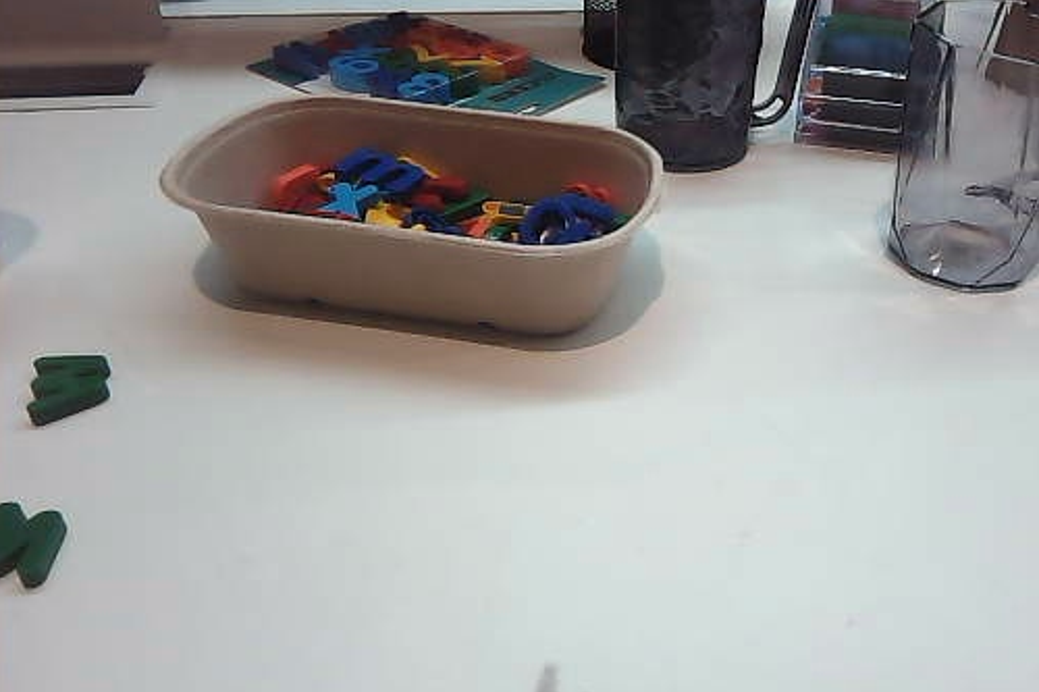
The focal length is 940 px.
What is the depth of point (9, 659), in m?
0.241
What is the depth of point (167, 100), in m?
0.527
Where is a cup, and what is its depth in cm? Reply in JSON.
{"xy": [1006, 73], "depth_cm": 34.8}
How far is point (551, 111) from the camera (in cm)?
54.3
